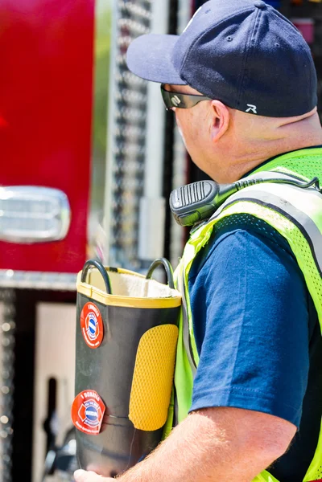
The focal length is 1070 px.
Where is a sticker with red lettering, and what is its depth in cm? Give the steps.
Position in the image: (92, 325)
Endpoints: (88, 303), (94, 347)
Span in the image = √((94 - 88)² + (347 - 303)²) = 44 px
Real span ≈ 6.6 cm
Depth = focal length · real span / span in the image = 1070 · 6.6 / 44 = 160.5 cm
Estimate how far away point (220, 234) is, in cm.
143.7
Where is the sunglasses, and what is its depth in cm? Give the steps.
Position in the image: (180, 99)
Endpoints: (162, 97), (212, 100)
Span in the image = √((212 - 162)² + (100 - 97)²) = 50 px
Real span ≈ 7.7 cm
Depth = focal length · real span / span in the image = 1070 · 7.7 / 50 = 164.8 cm
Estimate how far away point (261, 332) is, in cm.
135.4
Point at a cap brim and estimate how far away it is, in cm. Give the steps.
Position in the image: (154, 59)
Endpoints: (134, 40), (185, 84)
Span in the image = √((185 - 134)² + (84 - 40)²) = 67 px
Real span ≈ 11.2 cm
Depth = focal length · real span / span in the image = 1070 · 11.2 / 67 = 178.9 cm
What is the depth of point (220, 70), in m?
1.538
